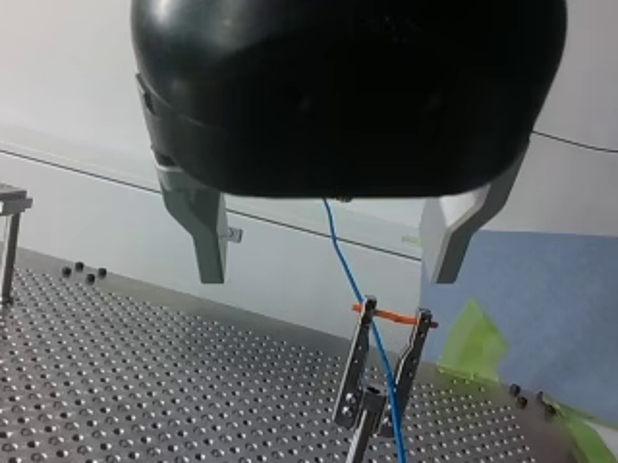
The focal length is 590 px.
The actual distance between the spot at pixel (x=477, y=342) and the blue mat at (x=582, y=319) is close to 32.3 cm.
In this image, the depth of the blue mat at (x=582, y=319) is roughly 93.3 cm.
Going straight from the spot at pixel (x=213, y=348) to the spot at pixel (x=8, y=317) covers 19.1 cm.
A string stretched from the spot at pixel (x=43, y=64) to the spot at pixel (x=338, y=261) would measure 84.0 cm.
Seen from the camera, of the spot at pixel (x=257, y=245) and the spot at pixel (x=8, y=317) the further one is the spot at pixel (x=257, y=245).
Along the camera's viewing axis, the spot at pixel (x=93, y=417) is 40.7 cm out.
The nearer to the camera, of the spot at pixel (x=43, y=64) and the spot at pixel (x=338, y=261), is the spot at pixel (x=338, y=261).
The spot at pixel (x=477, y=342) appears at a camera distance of 70.1 cm.
